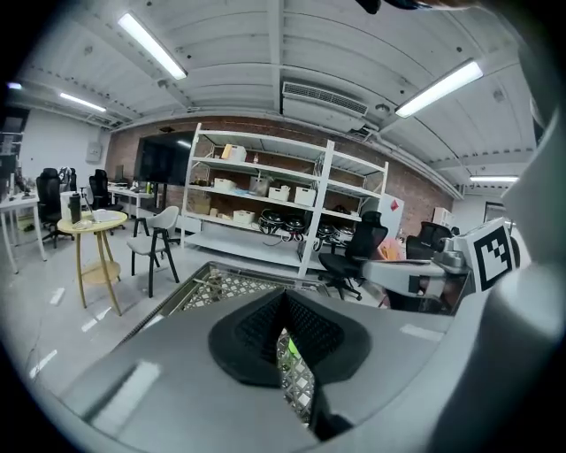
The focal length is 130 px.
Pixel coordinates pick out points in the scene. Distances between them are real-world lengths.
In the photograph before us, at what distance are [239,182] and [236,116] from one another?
54.26 inches

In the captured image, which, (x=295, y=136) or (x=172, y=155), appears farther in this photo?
(x=295, y=136)

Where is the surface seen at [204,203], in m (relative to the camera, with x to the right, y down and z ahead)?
(-1.162, -0.326, 1.847)

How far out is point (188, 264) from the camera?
156.0 centimetres

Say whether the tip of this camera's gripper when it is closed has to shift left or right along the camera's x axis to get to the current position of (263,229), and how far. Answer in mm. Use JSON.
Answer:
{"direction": "left", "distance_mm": 263}

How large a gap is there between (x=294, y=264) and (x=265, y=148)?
1977 mm

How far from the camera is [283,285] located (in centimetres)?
61.0

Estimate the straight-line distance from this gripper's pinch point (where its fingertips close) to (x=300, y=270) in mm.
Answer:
1949

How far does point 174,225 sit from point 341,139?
9.879 ft

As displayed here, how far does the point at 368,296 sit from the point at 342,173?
84.71 inches

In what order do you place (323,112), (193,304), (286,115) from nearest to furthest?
(193,304) → (323,112) → (286,115)

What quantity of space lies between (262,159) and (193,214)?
1.503 meters

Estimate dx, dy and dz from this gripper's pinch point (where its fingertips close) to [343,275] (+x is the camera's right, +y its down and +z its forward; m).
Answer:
(0.666, 0.504, 1.219)

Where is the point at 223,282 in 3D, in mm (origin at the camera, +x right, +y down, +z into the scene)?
(-255, 255, 532)

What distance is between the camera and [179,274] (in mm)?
1305

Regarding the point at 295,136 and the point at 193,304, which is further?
the point at 295,136

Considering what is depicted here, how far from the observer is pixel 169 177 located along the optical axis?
139.4 cm

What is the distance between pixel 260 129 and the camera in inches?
86.07

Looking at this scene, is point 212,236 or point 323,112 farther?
point 212,236

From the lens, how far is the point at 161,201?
2287 millimetres

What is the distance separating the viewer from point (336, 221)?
2.379 meters

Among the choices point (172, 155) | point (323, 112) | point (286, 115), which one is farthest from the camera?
point (286, 115)

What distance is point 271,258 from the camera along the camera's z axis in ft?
6.474

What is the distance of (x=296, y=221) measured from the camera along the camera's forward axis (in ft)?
6.290

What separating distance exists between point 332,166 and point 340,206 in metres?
0.789

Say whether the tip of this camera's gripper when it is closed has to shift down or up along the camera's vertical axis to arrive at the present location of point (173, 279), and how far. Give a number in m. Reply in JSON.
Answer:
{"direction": "down", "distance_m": 0.559}

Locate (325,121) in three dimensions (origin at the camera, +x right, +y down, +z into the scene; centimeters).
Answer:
(77.7, -181.1, 194.3)
